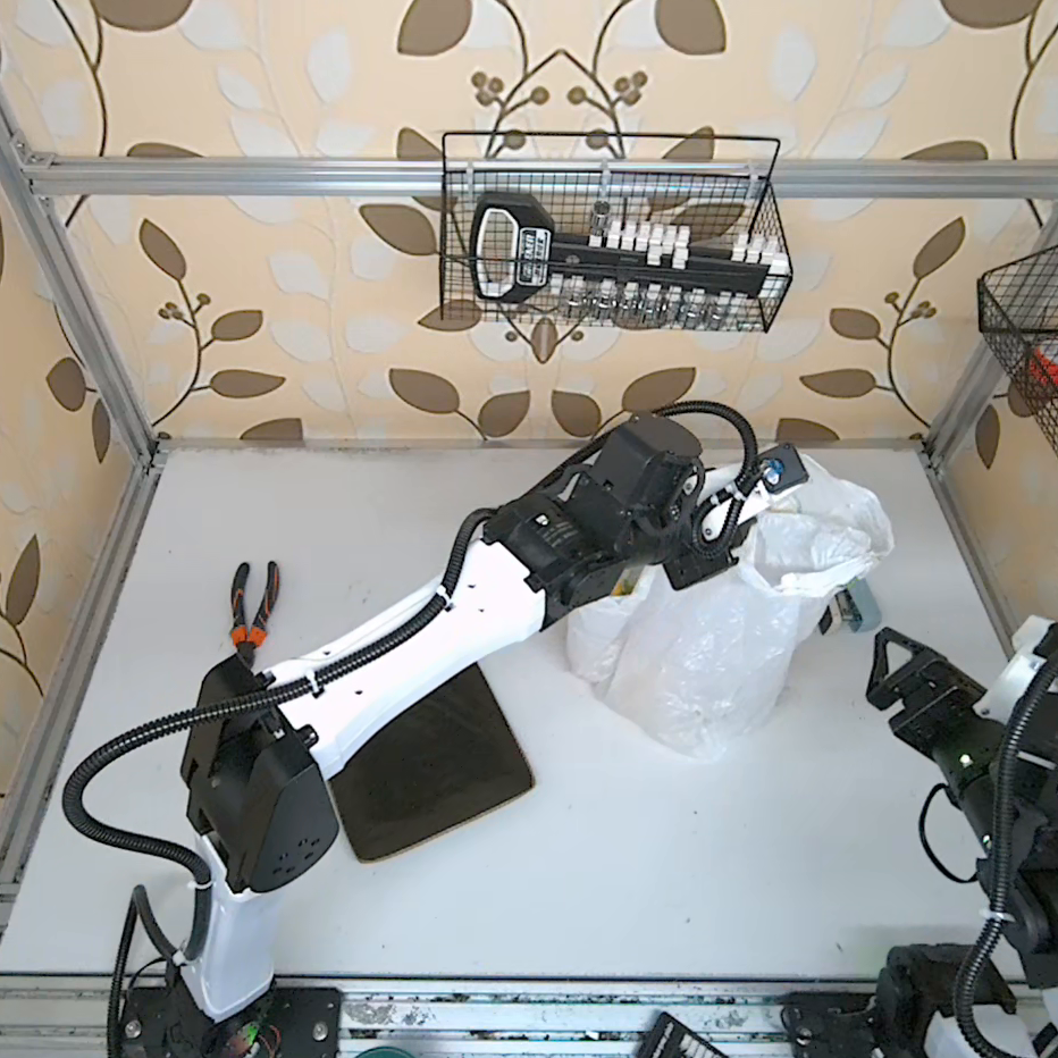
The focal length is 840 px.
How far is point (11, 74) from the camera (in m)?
0.88
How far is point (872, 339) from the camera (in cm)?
112.7
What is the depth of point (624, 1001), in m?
0.78
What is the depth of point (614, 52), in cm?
85.4
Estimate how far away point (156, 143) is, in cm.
93.2
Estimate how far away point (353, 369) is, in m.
1.17
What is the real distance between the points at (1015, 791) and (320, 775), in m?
0.44
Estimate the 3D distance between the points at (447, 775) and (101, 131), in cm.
80.4
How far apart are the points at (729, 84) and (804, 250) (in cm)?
23.8
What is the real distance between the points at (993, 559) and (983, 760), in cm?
66.2
